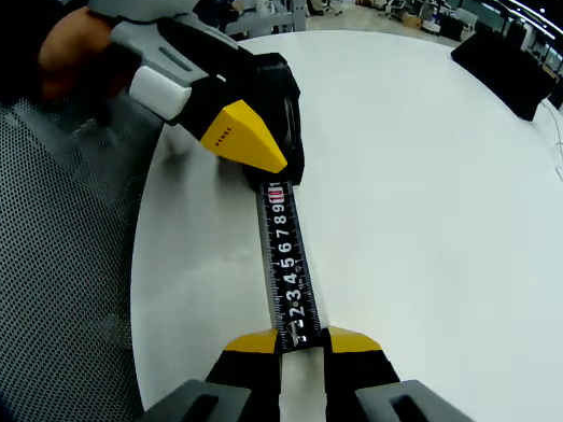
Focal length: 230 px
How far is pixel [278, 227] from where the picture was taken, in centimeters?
14.5 centimeters

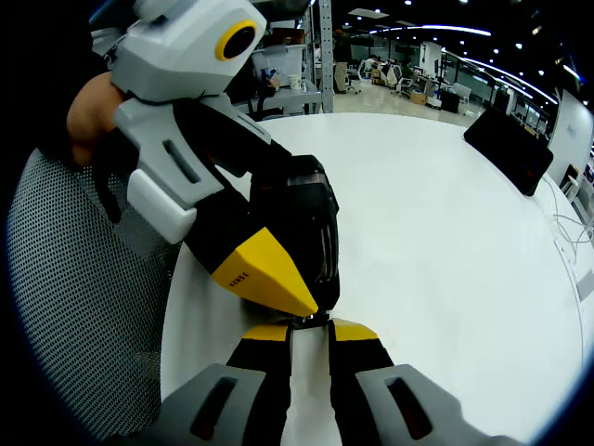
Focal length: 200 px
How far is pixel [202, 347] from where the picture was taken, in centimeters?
11.3 centimeters

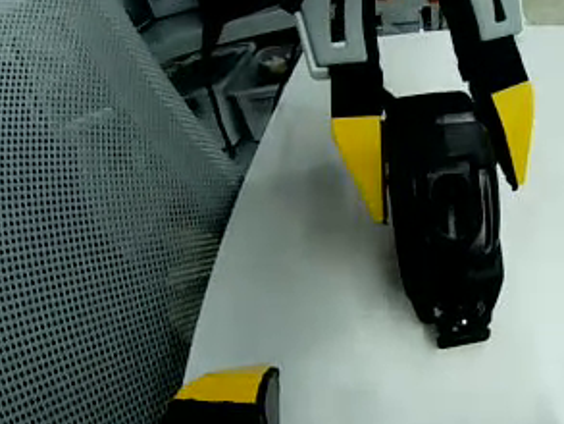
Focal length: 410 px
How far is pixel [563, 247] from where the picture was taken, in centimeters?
17.6 centimeters

